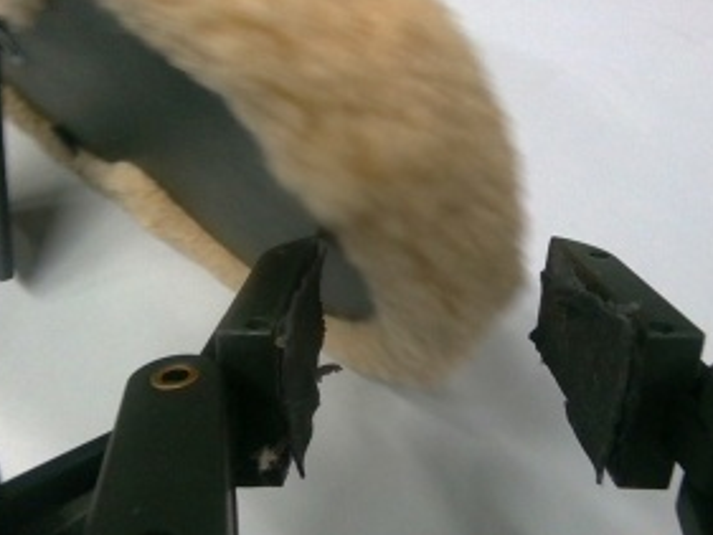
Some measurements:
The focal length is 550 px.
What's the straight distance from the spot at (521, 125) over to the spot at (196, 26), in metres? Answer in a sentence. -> distance from the spot at (521, 125) to the spot at (196, 26) is roughly 0.169 m
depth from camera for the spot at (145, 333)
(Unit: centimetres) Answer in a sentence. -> The camera is separated from the spot at (145, 333) by 16.8 cm.
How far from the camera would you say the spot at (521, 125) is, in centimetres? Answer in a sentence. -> The estimated depth of the spot at (521, 125) from the camera is 21.9 cm.
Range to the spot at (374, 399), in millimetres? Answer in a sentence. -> The range from the camera to the spot at (374, 399) is 156 mm.
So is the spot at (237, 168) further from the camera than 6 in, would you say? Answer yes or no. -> no
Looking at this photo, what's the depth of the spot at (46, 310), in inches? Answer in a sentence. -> The z-distance from the camera to the spot at (46, 310) is 6.8 in.
